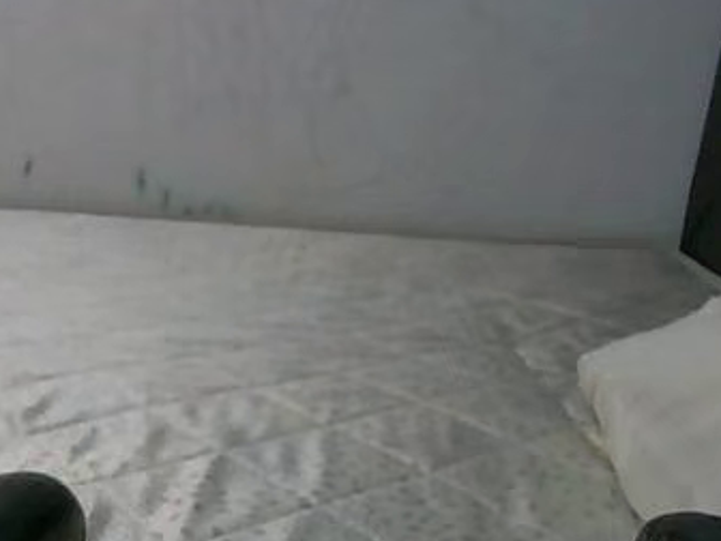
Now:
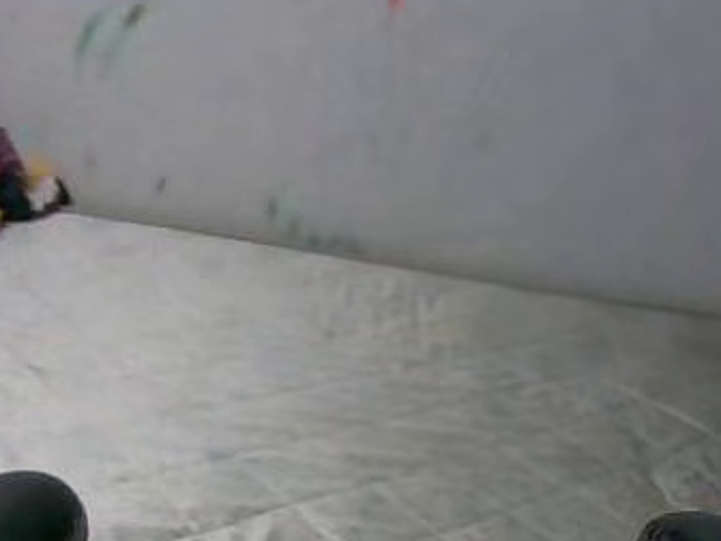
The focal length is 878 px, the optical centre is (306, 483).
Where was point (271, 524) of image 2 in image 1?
[56, 387]
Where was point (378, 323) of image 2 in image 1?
[238, 260]
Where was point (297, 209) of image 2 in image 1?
[166, 179]
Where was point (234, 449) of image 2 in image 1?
[39, 340]
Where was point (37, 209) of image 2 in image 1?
out of view
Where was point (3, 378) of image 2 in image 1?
out of view
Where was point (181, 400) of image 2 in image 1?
out of view
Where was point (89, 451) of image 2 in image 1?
out of view
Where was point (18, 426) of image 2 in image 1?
out of view
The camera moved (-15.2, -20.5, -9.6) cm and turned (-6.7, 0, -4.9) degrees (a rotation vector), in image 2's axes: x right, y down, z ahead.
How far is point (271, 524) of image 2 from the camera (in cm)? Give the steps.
Same point in image 1: (56, 387)
Lens distortion: small
Corrected for the turn = (56, 387) rotated by (6.7, 0, 4.9) degrees = (64, 260)
Disparity in y = 260 − 524 = -264 px
Pixels from centre = 260 − 483 = -223 px
Depth = (focal length × move down − pixels from centre × move ahead) / disparity = (878 × (-20.5) − (-223) × (-9.6)) / (-264) = (-17999 − 2140.8) / (-264) = -20139.8 / (-264) = 76.3 cm
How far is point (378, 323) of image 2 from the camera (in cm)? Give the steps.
Same point in image 1: (238, 260)
Lens distortion: small
Corrected for the turn = (238, 260) rotated by (6.7, 0, 4.9) degrees = (260, 142)
Disparity in y = 142 − 323 = -181 px
Pixels from centre = 142 − 483 = -341 px
Depth = (focal length × move down − pixels from centre × move ahead) / disparity = (878 × (-20.5) − (-341) × (-9.6)) / (-181) = (-17999 − 3273.6) / (-181) = -21272.6 / (-181) = 117.5 cm
